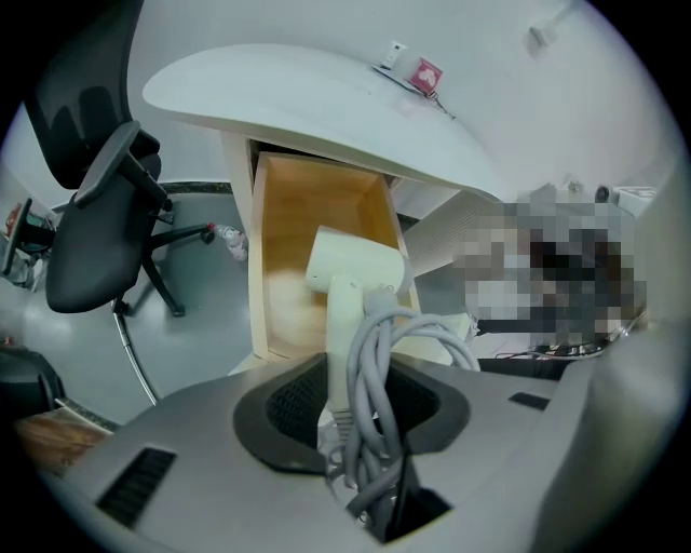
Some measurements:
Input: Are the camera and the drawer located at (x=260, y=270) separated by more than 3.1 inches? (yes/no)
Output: yes
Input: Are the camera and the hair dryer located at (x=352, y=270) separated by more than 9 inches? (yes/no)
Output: no
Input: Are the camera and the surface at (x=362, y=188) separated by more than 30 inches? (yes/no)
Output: no
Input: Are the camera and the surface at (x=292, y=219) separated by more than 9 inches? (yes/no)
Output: yes
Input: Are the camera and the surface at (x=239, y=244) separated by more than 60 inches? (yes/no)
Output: no
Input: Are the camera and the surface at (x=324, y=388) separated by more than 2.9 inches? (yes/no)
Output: yes
